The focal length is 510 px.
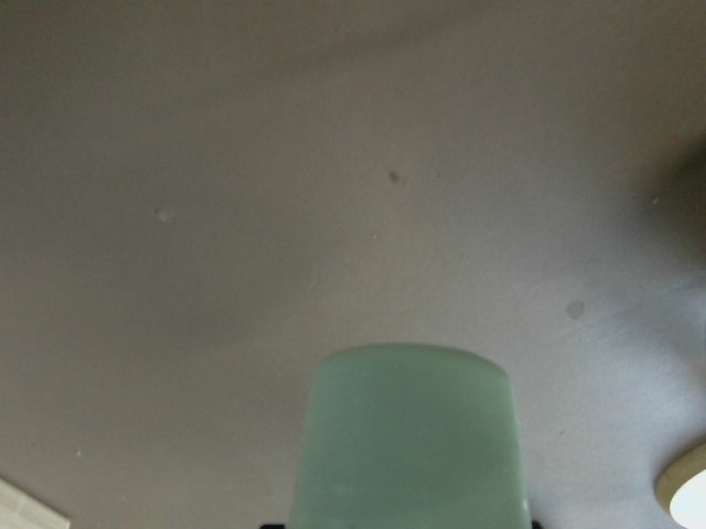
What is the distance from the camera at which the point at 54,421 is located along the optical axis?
30.5cm

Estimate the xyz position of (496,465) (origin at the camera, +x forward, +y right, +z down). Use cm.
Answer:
(11.0, 3.1, 4.4)

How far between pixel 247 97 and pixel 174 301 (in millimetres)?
109

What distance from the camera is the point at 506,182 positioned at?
0.192 m

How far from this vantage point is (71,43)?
6.28 inches

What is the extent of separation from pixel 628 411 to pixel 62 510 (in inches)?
15.97

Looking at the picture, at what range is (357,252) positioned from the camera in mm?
216

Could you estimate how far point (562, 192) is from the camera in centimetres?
19.5

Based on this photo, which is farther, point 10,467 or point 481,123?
point 10,467

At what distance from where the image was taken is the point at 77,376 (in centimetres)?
27.5

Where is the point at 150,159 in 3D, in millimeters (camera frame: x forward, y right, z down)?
(187, -75, -38)

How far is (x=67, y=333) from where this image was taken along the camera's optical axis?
0.826 feet

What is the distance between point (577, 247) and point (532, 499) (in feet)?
0.787

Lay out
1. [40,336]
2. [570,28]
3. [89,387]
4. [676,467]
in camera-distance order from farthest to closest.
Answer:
[676,467] → [89,387] → [40,336] → [570,28]

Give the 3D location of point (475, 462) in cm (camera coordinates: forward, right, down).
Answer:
(10.8, 2.6, 4.2)

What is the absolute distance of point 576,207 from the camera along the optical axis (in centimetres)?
20.0

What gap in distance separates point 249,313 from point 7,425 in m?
0.191

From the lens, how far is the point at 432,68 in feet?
0.538

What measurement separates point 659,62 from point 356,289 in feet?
0.459

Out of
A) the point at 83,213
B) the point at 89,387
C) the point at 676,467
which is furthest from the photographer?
the point at 676,467

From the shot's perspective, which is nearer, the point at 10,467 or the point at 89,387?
the point at 89,387

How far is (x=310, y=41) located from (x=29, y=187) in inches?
4.88

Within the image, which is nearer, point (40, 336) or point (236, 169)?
point (236, 169)
